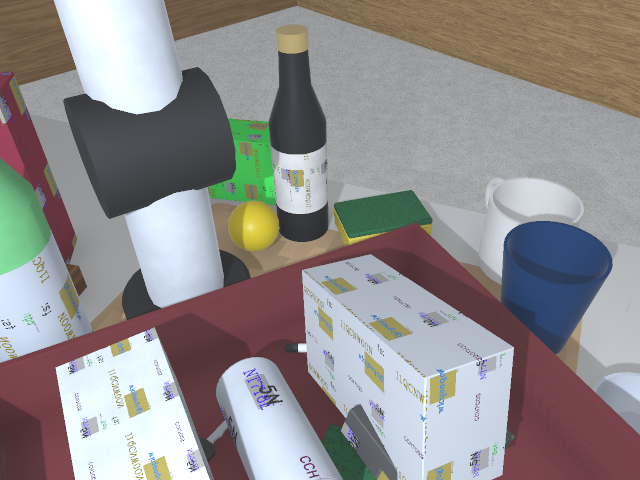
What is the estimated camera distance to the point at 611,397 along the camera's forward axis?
1.502 ft

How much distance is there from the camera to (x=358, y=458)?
39.8cm

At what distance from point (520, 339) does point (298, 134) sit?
0.925ft

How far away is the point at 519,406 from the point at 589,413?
0.077 metres

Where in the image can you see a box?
(409,369)

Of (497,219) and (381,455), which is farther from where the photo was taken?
(497,219)

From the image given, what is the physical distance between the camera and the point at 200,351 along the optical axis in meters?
0.505

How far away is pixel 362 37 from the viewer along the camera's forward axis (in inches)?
136.29

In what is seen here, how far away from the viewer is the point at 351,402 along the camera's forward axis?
406mm

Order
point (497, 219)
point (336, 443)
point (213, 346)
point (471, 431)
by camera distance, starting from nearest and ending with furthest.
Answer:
point (471, 431)
point (336, 443)
point (213, 346)
point (497, 219)

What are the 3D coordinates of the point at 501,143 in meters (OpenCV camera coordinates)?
(0.777, -0.413, 2.402)

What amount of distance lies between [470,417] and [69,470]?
0.307 metres

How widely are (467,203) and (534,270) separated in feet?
5.213

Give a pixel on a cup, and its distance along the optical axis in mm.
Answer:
[554,263], 515 mm

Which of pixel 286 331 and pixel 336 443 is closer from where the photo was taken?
pixel 336 443

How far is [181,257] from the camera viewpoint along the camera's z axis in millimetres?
478

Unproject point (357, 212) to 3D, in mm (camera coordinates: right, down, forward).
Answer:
(43, -31, 639)

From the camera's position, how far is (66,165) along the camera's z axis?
79.5 centimetres

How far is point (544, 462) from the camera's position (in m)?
0.426
